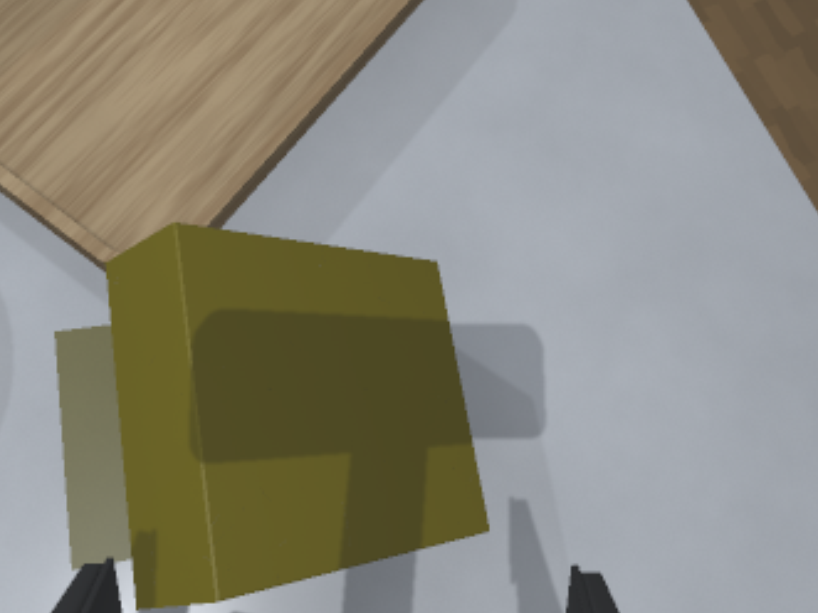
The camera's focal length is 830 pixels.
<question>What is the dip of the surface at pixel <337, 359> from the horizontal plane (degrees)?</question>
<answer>38 deg</answer>
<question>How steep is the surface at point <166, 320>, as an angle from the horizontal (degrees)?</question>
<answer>52 deg</answer>
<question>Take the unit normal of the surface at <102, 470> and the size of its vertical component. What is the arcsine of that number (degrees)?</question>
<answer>90 deg</answer>
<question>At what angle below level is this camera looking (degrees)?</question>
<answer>72 deg</answer>
